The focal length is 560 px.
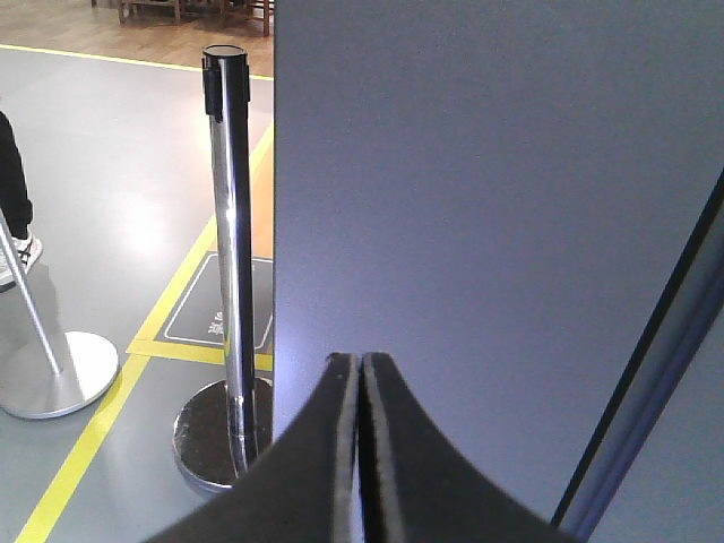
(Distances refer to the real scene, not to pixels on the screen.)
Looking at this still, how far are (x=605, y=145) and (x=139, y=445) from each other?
1.210m

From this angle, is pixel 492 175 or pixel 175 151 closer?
pixel 492 175

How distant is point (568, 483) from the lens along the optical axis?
2.235 feet

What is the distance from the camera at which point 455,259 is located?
520 mm

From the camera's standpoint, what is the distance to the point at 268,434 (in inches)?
50.77

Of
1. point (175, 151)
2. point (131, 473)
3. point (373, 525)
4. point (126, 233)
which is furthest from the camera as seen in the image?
point (175, 151)

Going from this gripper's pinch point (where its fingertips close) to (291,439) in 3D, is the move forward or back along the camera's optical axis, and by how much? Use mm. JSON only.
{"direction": "back", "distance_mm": 38}

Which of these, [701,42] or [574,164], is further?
[574,164]

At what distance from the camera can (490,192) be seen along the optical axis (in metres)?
0.480

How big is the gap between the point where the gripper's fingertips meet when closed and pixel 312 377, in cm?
51.4

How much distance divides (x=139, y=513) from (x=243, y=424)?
0.260 m

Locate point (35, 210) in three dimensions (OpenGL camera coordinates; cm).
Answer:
(-120.3, 15.6, -209.3)

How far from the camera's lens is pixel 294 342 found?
0.594m

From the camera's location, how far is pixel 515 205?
1.587 ft

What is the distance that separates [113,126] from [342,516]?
3.068 m

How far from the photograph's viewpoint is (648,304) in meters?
0.530

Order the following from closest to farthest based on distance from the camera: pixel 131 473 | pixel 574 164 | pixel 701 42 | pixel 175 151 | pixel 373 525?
pixel 373 525 → pixel 701 42 → pixel 574 164 → pixel 131 473 → pixel 175 151

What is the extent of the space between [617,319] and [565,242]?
0.106 m

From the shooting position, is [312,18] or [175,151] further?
[175,151]

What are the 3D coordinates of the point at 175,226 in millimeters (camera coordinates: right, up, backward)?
(-680, 96, -2064)

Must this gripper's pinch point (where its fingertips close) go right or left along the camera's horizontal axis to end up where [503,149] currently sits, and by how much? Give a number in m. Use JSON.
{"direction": "right", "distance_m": 0.116}

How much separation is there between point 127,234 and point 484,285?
175.0cm

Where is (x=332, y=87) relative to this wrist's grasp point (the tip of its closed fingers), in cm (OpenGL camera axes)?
(-2.3, 16.0, -32.1)

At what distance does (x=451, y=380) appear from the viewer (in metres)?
0.606

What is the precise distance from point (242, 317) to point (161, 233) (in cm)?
106.2

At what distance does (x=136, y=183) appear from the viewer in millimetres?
2315

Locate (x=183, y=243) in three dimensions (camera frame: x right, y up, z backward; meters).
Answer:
(-0.623, 0.033, -1.976)
